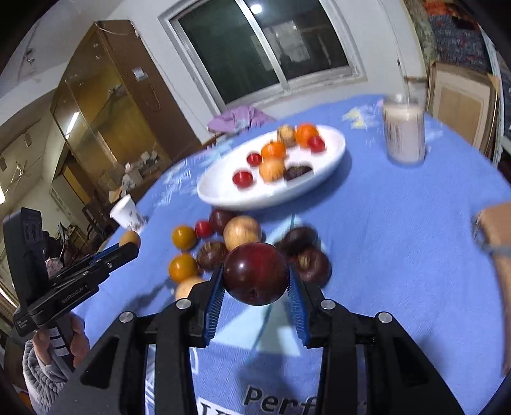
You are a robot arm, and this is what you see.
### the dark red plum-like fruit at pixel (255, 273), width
Close to 3.7 cm.

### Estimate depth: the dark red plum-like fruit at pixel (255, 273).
Maybe 10.0 cm.

